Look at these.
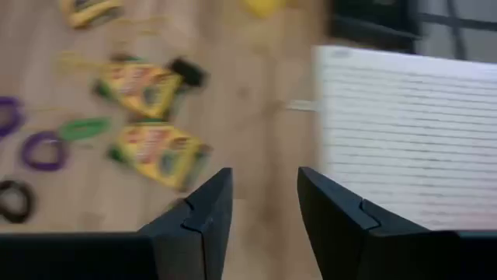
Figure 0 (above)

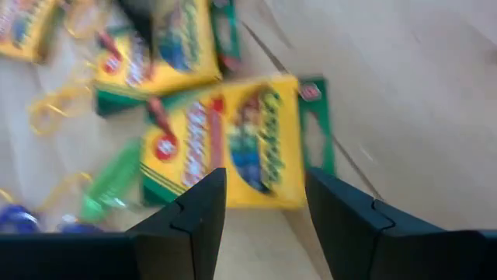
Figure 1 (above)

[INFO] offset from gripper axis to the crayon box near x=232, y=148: left by 0.7 inches and up by 0.0 inches
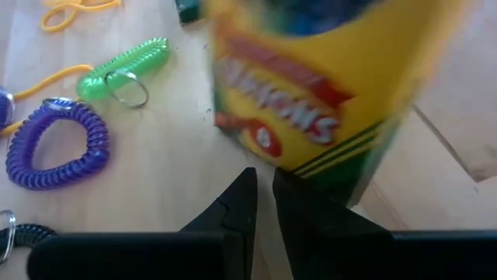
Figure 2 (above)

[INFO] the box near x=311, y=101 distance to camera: 2.8 inches
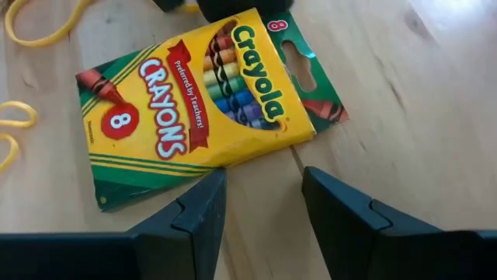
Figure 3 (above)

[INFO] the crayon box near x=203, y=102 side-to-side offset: left by 1.1 inches
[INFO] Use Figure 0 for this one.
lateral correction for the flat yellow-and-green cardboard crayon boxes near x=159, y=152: left by 5.0 inches
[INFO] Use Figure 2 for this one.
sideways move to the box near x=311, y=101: right by 0.3 inches
